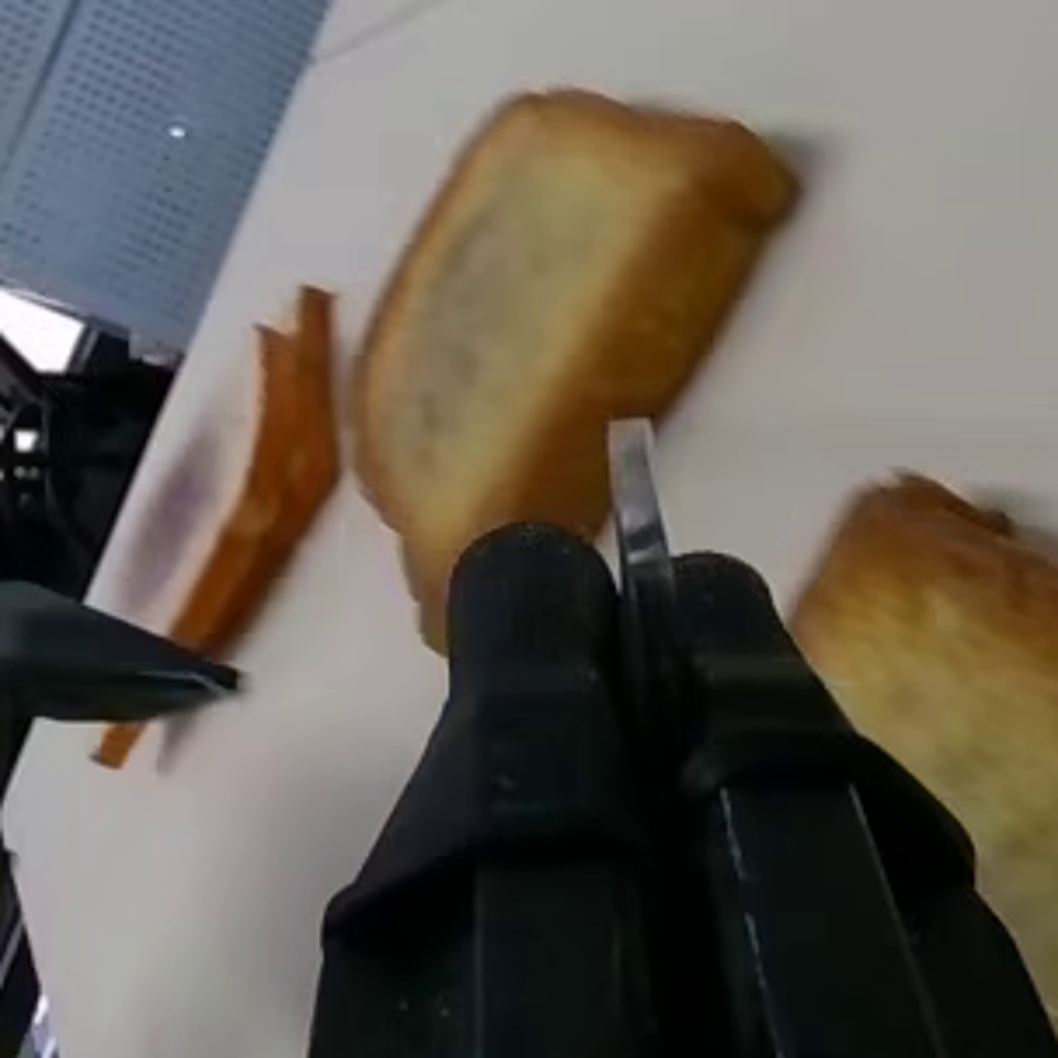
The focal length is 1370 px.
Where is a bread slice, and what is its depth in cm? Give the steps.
Location: (579, 259)
Opposite edges: (404, 552), (668, 113)
Apparent size = sqrt((668 - 404)**2 + (552 - 113)**2) = 512 px
True size ~ 10.9 cm
Distance = focal length * true size / apparent size = 1370 * 10.9 / 512 = 29.2 cm
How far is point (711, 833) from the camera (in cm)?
6.7
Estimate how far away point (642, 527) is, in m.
0.10
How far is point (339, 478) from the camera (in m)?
0.42
